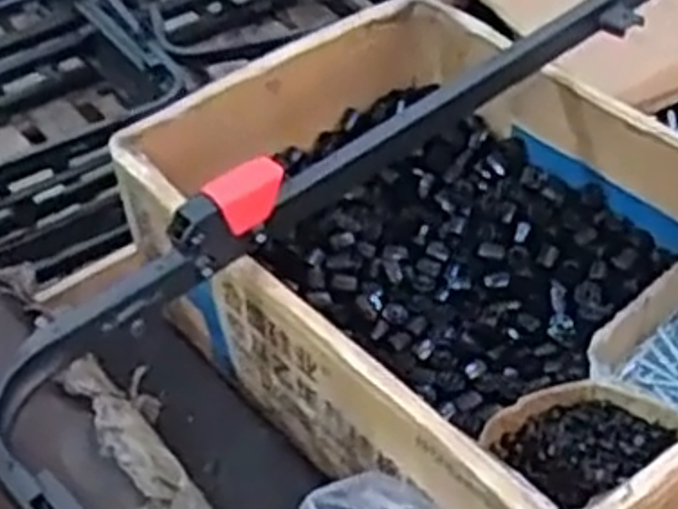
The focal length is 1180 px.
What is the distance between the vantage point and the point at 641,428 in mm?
835

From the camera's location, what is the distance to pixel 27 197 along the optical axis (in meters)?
1.819

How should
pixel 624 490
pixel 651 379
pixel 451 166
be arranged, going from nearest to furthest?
pixel 624 490, pixel 651 379, pixel 451 166

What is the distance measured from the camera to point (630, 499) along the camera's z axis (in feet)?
2.204

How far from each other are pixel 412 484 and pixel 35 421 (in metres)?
0.240

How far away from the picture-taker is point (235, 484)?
36.63 inches

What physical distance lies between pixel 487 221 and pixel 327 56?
208 millimetres

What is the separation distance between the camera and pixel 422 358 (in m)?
0.939

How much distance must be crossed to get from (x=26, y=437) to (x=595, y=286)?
0.467m

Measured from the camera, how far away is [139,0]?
2095 mm

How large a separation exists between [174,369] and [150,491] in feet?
1.061

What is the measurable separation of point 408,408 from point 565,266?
0.295 meters

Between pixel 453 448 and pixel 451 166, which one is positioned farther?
pixel 451 166

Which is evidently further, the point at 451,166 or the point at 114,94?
the point at 114,94

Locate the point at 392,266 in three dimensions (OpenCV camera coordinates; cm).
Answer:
(4.6, 1.0, 101.0)

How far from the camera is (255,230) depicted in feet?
2.636

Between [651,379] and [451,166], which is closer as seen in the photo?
[651,379]

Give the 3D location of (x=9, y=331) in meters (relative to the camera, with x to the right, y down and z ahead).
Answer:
(-0.224, 0.052, 0.806)

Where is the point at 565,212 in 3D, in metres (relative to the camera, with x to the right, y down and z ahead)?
(0.194, -0.036, 1.012)

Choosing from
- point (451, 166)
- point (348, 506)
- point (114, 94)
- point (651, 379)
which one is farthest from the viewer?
point (114, 94)

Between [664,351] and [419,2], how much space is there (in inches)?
15.27

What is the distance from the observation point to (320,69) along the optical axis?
1.060 meters

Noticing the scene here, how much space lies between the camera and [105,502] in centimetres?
68.9
